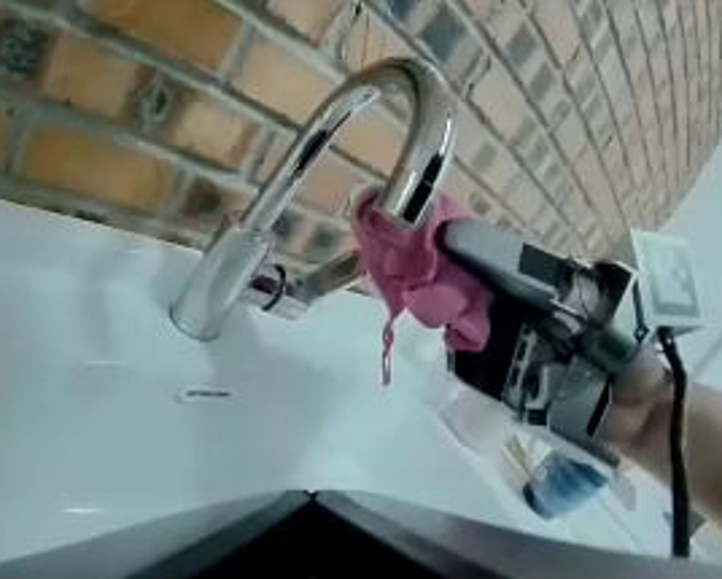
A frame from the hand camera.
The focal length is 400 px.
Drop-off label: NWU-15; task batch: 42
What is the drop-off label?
The drop-off label is NWU-15.
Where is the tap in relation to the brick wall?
The tap is in front of the brick wall.
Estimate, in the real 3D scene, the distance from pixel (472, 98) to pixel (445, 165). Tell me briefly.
Roughly 30.9 cm in a straight line.
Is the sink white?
Yes, it's white.
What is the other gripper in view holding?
A pink cloth.
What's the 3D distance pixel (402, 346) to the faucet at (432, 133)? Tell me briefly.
~43.5 cm
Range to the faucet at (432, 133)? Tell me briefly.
17.7 cm from the camera.
